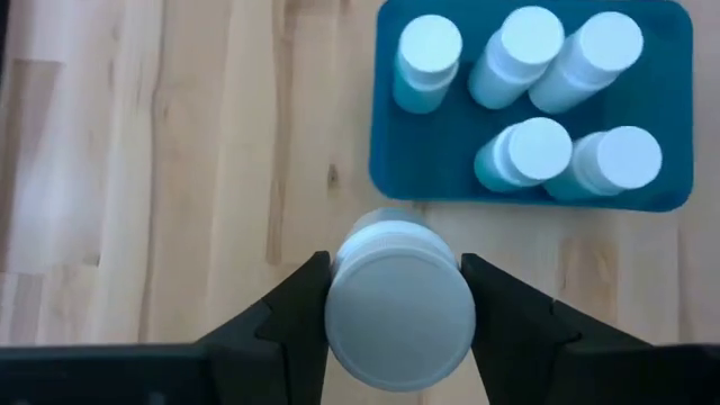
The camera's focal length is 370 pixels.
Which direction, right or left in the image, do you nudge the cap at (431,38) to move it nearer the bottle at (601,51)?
right
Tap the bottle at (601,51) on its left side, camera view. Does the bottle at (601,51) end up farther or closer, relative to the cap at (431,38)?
farther
